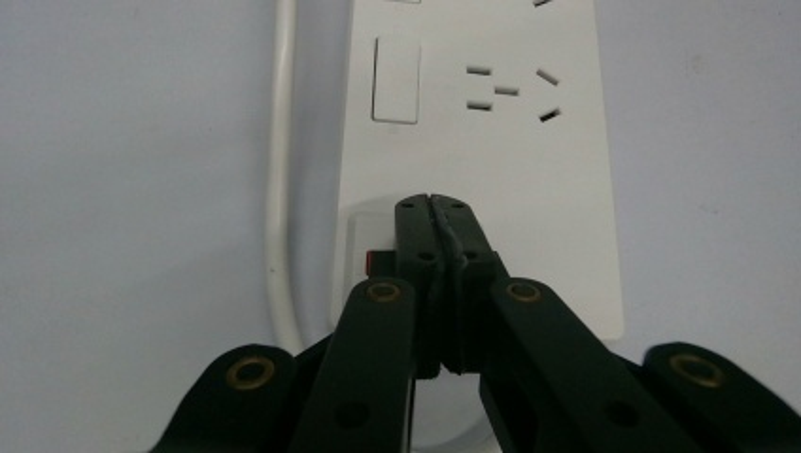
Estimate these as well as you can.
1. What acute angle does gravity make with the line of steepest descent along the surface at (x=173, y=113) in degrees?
90
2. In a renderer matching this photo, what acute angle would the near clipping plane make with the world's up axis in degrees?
75
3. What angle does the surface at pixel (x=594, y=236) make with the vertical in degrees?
89
